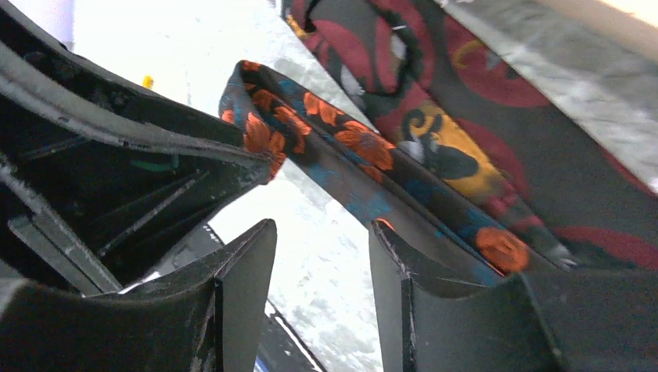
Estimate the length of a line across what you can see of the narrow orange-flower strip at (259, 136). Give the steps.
Physical size ≈ 3.0 cm
Edges: (247, 121), (282, 163)
Apparent size = sqrt((282 - 247)^2 + (163 - 121)^2) = 55 px
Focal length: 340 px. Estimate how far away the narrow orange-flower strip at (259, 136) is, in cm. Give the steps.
Depth = focal length * physical size / apparent size = 340 * 3.0 / 55 = 18.5 cm
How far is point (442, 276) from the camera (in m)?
0.081
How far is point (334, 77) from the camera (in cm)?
20.4
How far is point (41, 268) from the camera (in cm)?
10.1
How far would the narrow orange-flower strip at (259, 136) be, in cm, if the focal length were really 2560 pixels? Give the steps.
Depth = focal length * physical size / apparent size = 2560 * 3.0 / 55 = 139.6 cm
